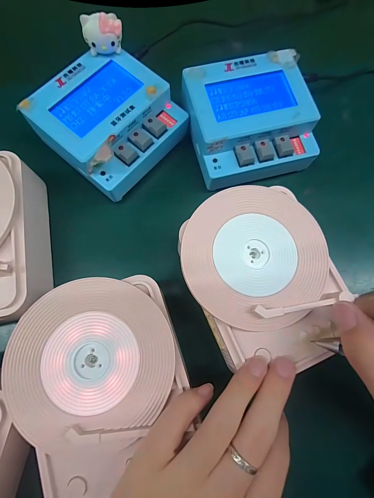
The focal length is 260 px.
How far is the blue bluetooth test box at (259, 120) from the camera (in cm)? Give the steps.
Edges: (190, 133), (315, 103)
Real span: about 11.7 cm
Span in pixels = sqrt((315 - 190)^2 + (133 - 103)^2) = 129 px
Distance = focal length * real span / span in pixels = 260 * 11.7 / 129 = 23.6 cm
